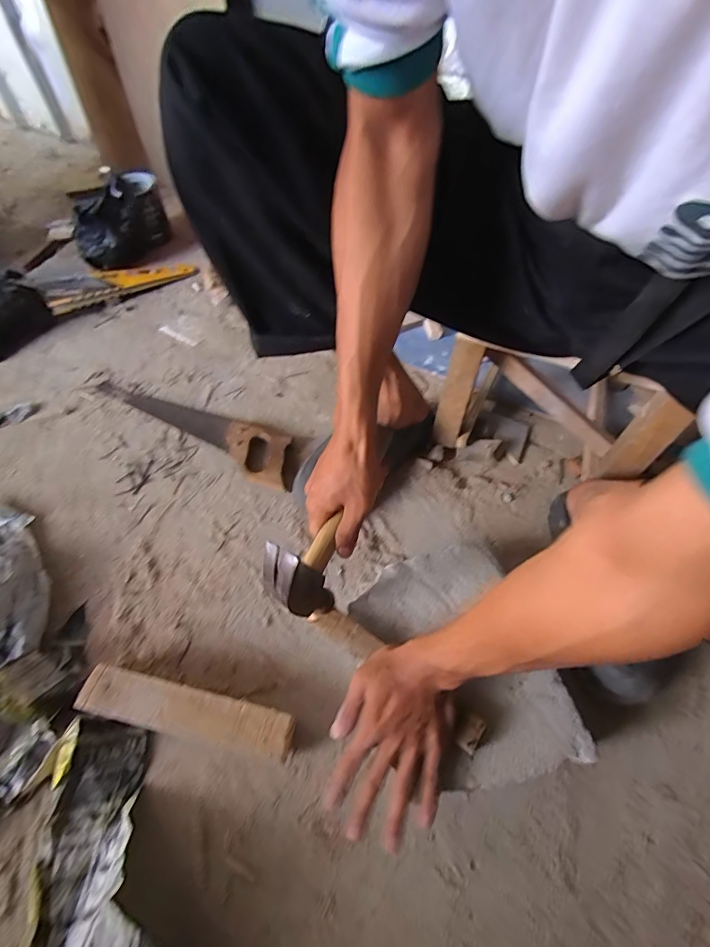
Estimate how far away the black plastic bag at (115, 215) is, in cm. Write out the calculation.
Endpoints: (109, 171), (109, 270)
Actual size ≈ 23.2 cm
Size in the image = 270 - 171 = 99 px
Focal length ≈ 420 px
Distance from the camera = focal length × actual size / size in the image = 420 × 23.2 / 99 = 98.4 cm
